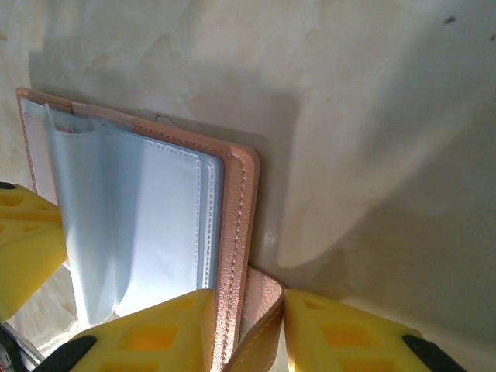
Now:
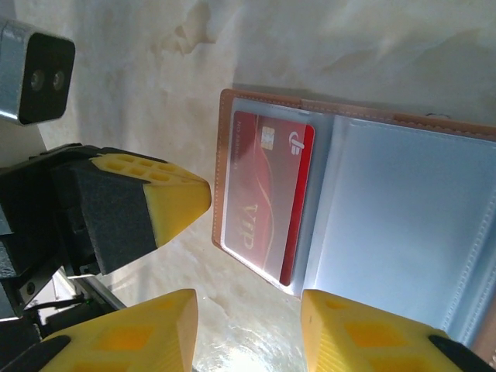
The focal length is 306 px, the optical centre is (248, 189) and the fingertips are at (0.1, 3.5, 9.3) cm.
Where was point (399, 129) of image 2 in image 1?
[134, 136]
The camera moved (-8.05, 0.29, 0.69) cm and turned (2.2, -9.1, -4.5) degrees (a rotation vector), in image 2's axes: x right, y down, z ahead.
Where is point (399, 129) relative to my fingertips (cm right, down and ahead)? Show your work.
Match in image 1: (134, 136)
Lens distortion: small
Without the rotation = (134, 136) rotated by (-2.2, 9.1, 4.5) degrees = (191, 144)
Disparity in x = 191 - 399 = -208 px
Pixels from centre = 191 - 248 = -57 px
Depth = (focal length * move right - pixels from centre * move ahead) / disparity = (306 * (-8.05) - (-57) * 0.69) / (-208) = (-2463.3 - (-39.33)) / (-208) = -2423.97 / (-208) = 11.7 cm
Right of the camera = (x - centre x) * depth / focal length = (399 - 248) * 11.7 / 306 = 5.8 cm
Down from the camera = (y - centre y) * depth / focal length = (129 - 189) * 11.7 / 306 = -2.3 cm
Offset = (right, down, depth) - fingertips = (5.8, -2.3, 11.7) - (0.1, 3.5, 9.3) = (5.7, -5.8, 2.4) cm
Between the fingers? no
